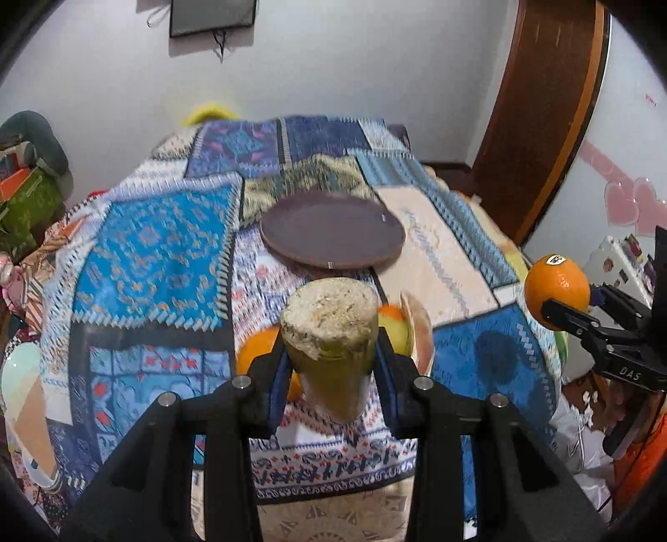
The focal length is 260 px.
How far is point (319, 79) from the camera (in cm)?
109.2
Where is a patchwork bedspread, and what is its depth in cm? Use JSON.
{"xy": [167, 275], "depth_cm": 25.0}
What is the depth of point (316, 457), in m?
0.158
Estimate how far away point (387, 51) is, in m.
1.060
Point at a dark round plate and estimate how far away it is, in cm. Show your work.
Location: (329, 230)
Endpoints: (260, 224), (405, 236)
Size in pixels = sqrt((405 - 260)^2 + (236 - 224)^2) = 145 px
True size: about 19.3 cm
Depth = focal length * true size / size in pixels = 260 * 19.3 / 145 = 34.6 cm
